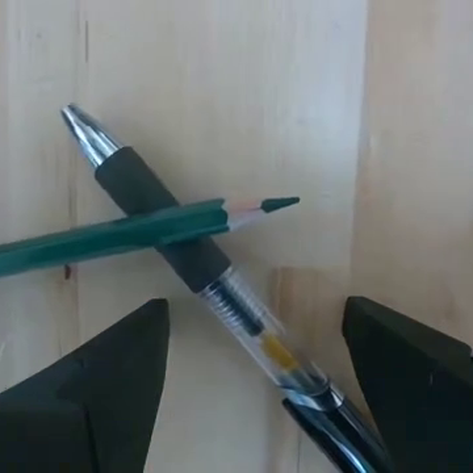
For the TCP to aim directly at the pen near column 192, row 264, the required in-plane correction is 1.6 cm left and 1.5 cm up.
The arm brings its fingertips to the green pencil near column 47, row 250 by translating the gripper 5.1 cm left, 1.8 cm up and 0.3 cm back.
